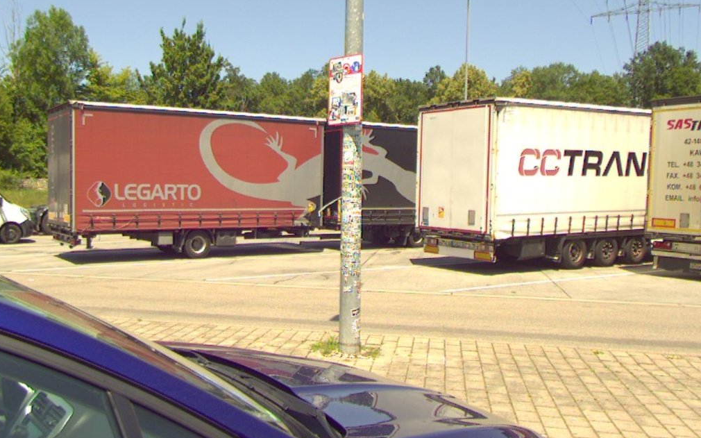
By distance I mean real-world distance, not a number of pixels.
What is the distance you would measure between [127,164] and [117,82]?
26447 mm

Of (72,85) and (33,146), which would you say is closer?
(33,146)

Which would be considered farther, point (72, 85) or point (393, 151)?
point (72, 85)

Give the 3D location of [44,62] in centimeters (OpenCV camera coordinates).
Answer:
(-1833, -902, 3905)

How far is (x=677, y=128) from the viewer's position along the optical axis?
55.0ft

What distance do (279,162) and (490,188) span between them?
6.61m

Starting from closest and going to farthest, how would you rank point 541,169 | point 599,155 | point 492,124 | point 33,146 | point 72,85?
1. point 492,124
2. point 541,169
3. point 599,155
4. point 33,146
5. point 72,85

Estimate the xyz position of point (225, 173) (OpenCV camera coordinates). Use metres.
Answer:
(-3.60, -1.25, 19.22)

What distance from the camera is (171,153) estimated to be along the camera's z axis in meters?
18.1

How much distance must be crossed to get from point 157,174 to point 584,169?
11145 millimetres

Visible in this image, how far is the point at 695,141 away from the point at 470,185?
493 cm

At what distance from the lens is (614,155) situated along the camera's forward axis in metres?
19.2

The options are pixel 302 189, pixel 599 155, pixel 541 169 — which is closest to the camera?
pixel 541 169

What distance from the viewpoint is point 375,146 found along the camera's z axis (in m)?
22.6

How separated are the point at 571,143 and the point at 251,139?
8539 millimetres

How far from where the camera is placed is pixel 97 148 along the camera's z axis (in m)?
16.9

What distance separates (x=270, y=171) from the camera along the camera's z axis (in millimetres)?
20118

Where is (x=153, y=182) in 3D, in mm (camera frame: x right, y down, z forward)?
(-5326, -933, 17835)

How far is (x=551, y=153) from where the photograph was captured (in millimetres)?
17689

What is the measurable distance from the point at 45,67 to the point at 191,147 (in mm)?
24745

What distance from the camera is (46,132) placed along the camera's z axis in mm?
18244

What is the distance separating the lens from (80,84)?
135 ft
